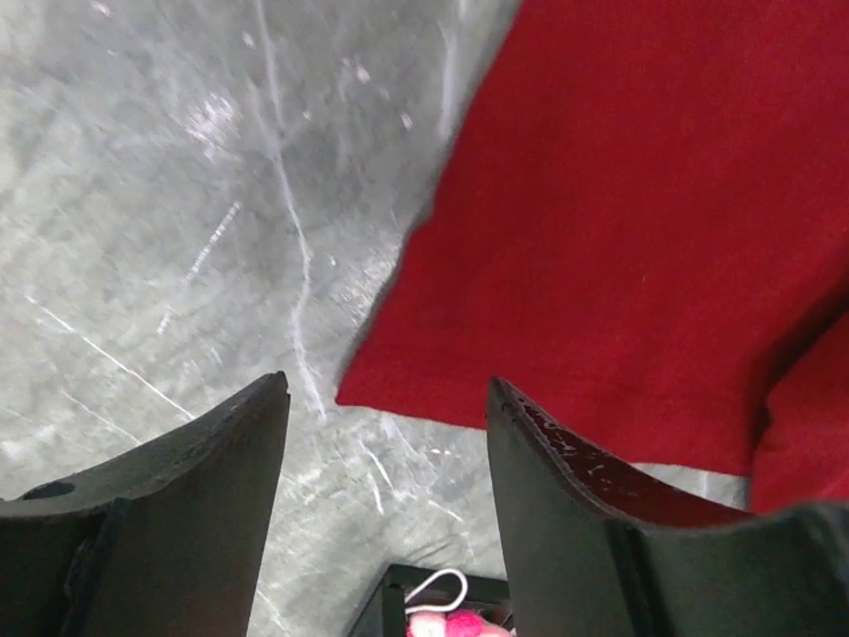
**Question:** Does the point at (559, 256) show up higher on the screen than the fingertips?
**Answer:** Yes.

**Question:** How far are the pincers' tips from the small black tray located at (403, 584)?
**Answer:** 139mm.

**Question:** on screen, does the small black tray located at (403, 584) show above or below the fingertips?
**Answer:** Below.

